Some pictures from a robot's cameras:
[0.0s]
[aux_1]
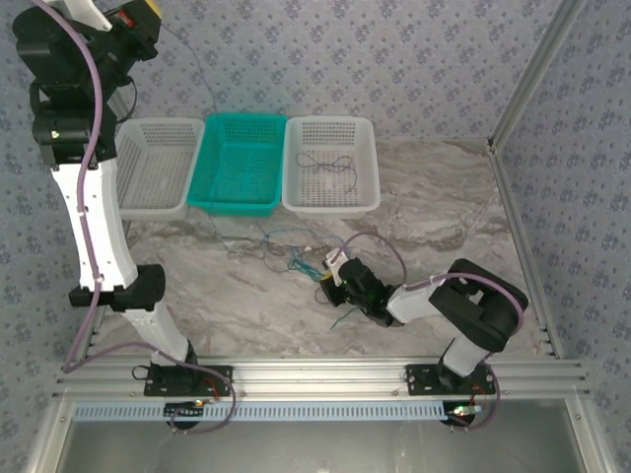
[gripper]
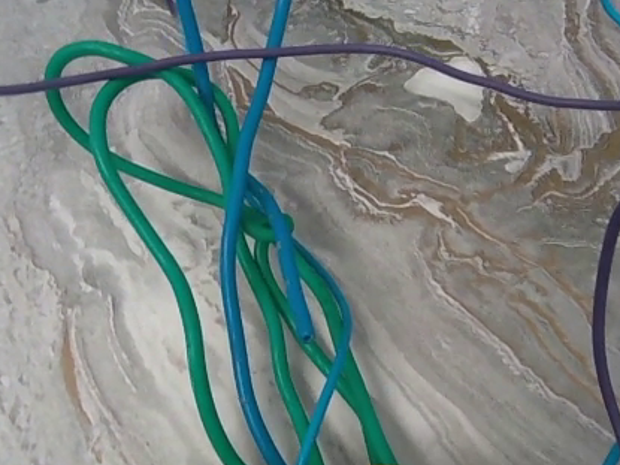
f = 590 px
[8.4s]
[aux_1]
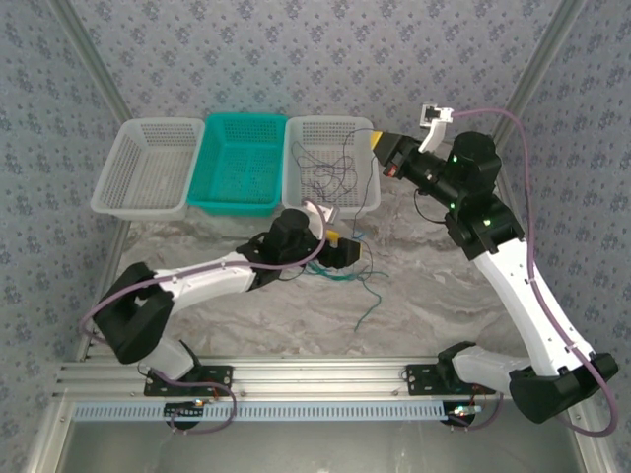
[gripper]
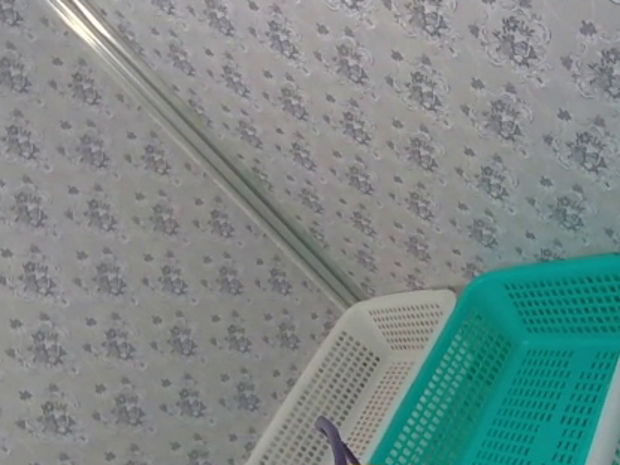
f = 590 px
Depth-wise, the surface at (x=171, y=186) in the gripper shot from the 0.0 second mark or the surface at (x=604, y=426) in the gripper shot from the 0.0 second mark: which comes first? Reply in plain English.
Between the surface at (x=171, y=186) in the gripper shot from the 0.0 second mark and the surface at (x=604, y=426) in the gripper shot from the 0.0 second mark, the lens is nearest to the surface at (x=604, y=426) in the gripper shot from the 0.0 second mark.
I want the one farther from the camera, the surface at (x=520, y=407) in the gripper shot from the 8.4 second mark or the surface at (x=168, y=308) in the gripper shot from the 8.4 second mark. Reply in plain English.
Out of the surface at (x=520, y=407) in the gripper shot from the 8.4 second mark and the surface at (x=168, y=308) in the gripper shot from the 8.4 second mark, the one further from the camera is the surface at (x=168, y=308) in the gripper shot from the 8.4 second mark.
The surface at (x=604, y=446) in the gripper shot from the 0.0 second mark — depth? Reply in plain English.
Measured from the camera, the surface at (x=604, y=446) in the gripper shot from the 0.0 second mark is 3.9 inches away.
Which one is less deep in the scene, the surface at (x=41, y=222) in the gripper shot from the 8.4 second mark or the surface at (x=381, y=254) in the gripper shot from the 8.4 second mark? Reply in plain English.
Of the surface at (x=41, y=222) in the gripper shot from the 8.4 second mark and the surface at (x=381, y=254) in the gripper shot from the 8.4 second mark, the shallower in depth is the surface at (x=41, y=222) in the gripper shot from the 8.4 second mark.
